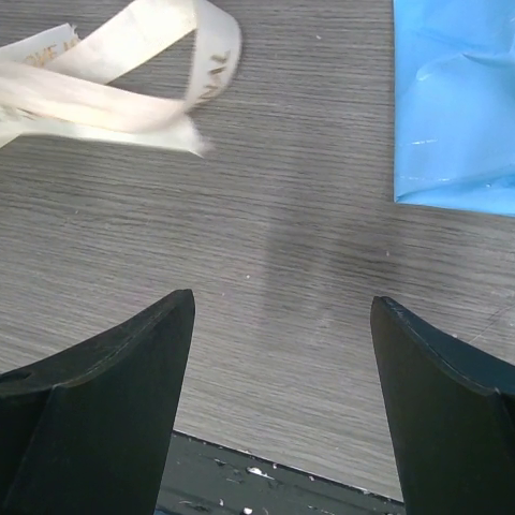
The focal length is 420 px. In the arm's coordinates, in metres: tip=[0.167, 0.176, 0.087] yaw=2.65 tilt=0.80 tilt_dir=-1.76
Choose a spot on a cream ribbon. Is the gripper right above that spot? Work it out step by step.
Cream ribbon: at (40, 85)
Where the gripper would land: (325, 275)
Gap right in the picture ≈ -0.154 m
Gap up in the picture ≈ 0.101 m
Picture right, in the arm's axes = (cos(yaw), sin(yaw)) = (cos(2.65), sin(2.65)) = (-0.882, 0.472)
Picture up, in the arm's axes = (-sin(yaw), cos(yaw)) = (-0.472, -0.882)
Move = gap right × picture right + gap up × picture up = -0.154 × (-0.882, 0.472) + 0.101 × (-0.472, -0.882) = (0.088, -0.162) m
New position = tip + move = (0.167, 0.176) + (0.088, -0.162) = (0.255, 0.014) m
Length of the move = √(0.088² + (-0.162)²) = 0.184 m
Lined up (within 0.02 m)? 0.184 ≥ 0.02, so no
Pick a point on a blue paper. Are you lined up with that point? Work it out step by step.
Blue paper: at (514, 86)
Where the gripper would land: (325, 275)
Gap right in the picture ≈ 0.078 m
Gap up in the picture ≈ 0.081 m
Picture right, in the arm's axes = (cos(yaw), sin(yaw)) = (cos(2.65), sin(2.65)) = (-0.882, 0.472)
Picture up, in the arm's axes = (-sin(yaw), cos(yaw)) = (-0.472, -0.882)
Move = gap right × picture right + gap up × picture up = 0.078 × (-0.882, 0.472) + 0.081 × (-0.472, -0.882) = (-0.107, -0.035) m
New position = tip + move = (0.167, 0.176) + (-0.107, -0.035) = (0.060, 0.141) m
Length of the move = √((-0.107)² + (-0.035)²) = 0.113 m
Lined up (within 0.02 m)? 0.113 ≥ 0.02, so no
